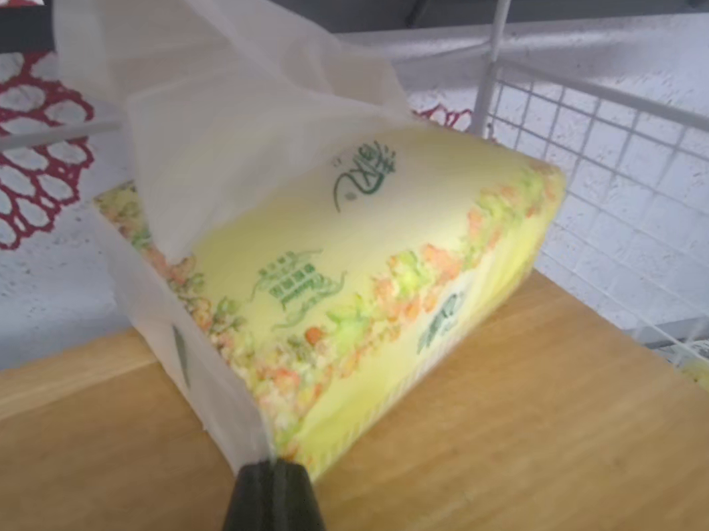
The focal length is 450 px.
[INFO] point [484, 270] depth: 5.9 inches
[INFO] point [545, 493] depth: 5.1 inches
[INFO] point [25, 189] depth: 11.4 inches
[INFO] point [410, 423] depth: 5.5 inches
[INFO] point [476, 227] depth: 5.6 inches
